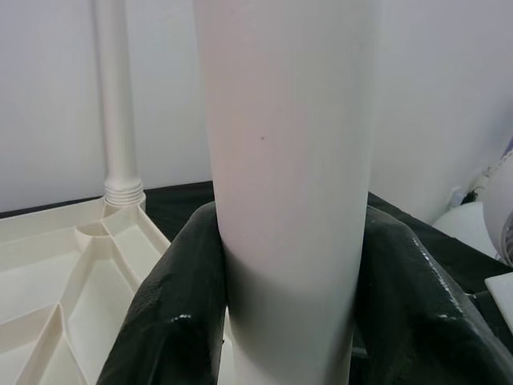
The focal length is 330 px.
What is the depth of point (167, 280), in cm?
6.0
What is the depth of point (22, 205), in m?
0.427
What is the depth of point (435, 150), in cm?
84.0
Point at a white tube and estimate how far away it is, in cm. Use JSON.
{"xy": [287, 63], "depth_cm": 5.6}
